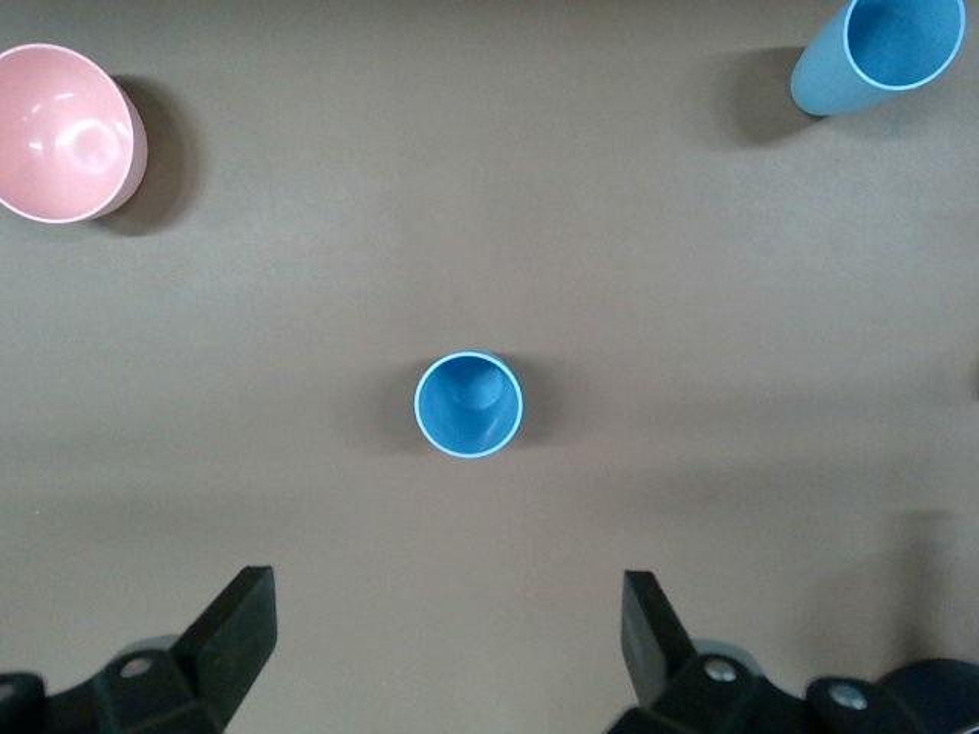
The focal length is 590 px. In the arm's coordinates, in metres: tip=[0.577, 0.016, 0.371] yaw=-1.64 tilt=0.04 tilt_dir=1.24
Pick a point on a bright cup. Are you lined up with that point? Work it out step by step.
Bright cup: at (470, 405)
Where the gripper would land: (493, 392)
Offset right in the image: about -0.021 m
Offset up in the image: about -0.013 m
Image right, in the arm's axes = (cos(yaw), sin(yaw)) = (cos(-1.64), sin(-1.64)) = (-0.069, -0.998)
Image up, in the arm's axes = (-sin(yaw), cos(yaw)) = (0.998, -0.069)
Move = offset right * image right + offset up * image up = -0.021 * (-0.069, -0.998) + (-0.013) * (0.998, -0.069) = (-0.012, 0.022) m
Target = tip + move = (0.577, 0.016) + (-0.012, 0.022) = (0.565, 0.038) m
Length of the move = sqrt((-0.012)^2 + 0.022^2) = 0.025 m
Lined up (within 0.02 m)? 0.025 >= 0.02, so no
